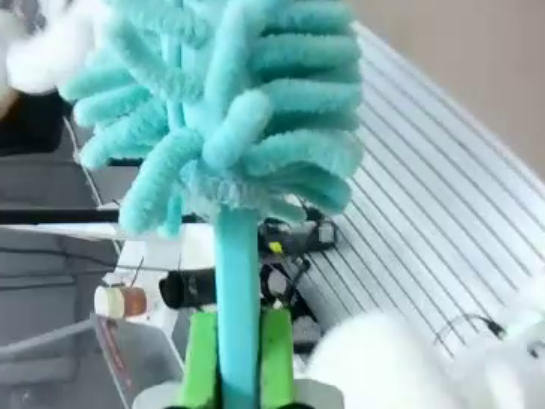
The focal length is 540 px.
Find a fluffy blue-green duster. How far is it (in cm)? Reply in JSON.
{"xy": [223, 78], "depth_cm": 10.8}
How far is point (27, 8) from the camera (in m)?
0.955
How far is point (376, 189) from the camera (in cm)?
87.9
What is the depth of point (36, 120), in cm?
282.5
